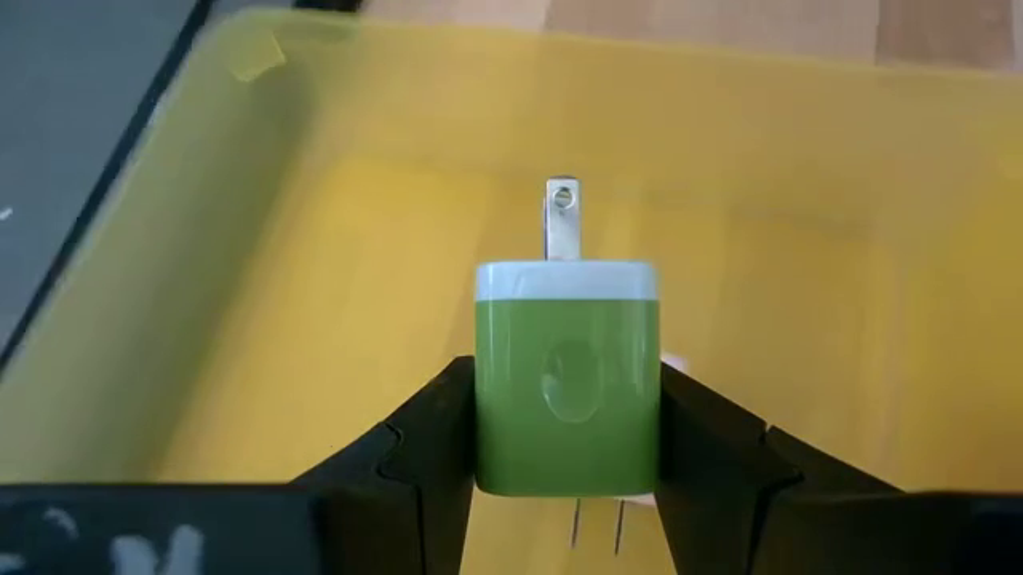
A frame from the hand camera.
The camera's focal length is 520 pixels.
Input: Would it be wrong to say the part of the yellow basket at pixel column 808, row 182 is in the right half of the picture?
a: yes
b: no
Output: b
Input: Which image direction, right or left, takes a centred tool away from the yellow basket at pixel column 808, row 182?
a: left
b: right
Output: a
